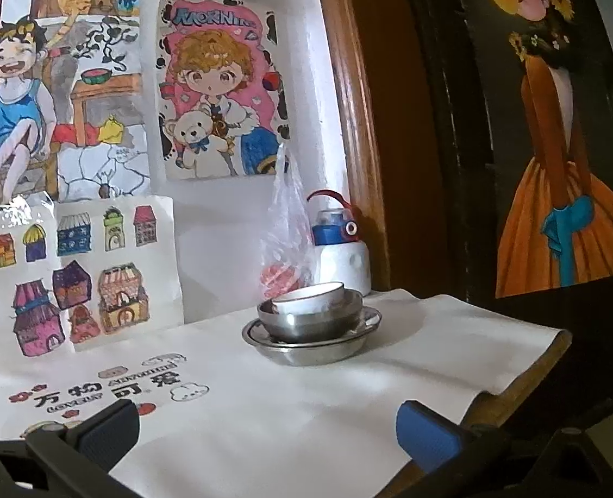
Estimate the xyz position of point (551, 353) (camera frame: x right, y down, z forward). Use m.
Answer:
(0.293, 0.111, 0.400)

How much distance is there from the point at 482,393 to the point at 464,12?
3.197 ft

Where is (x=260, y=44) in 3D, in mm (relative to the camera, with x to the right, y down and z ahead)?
(-84, -427, 755)

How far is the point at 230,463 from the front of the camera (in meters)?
0.264

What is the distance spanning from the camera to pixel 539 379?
0.361m

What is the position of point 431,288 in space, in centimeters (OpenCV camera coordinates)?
(27.9, 8.2, 86.3)

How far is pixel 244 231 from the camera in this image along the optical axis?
2.436 feet

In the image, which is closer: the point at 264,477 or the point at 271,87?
the point at 264,477

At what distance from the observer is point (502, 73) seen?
0.903 m

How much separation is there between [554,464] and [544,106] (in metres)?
1.170

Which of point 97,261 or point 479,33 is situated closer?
point 97,261

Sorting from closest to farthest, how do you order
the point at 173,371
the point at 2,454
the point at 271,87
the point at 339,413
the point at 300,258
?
the point at 2,454 → the point at 339,413 → the point at 173,371 → the point at 300,258 → the point at 271,87

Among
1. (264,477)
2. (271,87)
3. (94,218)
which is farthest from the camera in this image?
(271,87)

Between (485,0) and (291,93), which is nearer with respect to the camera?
(291,93)

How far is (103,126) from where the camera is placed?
57.3 centimetres

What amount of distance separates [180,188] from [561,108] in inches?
41.62

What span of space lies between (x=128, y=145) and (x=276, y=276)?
34.3cm

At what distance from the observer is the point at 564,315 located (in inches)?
40.27

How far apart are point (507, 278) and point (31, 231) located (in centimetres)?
104.0

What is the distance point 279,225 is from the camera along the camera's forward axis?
2.270ft

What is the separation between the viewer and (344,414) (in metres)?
0.325

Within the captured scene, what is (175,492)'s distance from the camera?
22.8cm

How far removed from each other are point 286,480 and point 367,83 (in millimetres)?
707
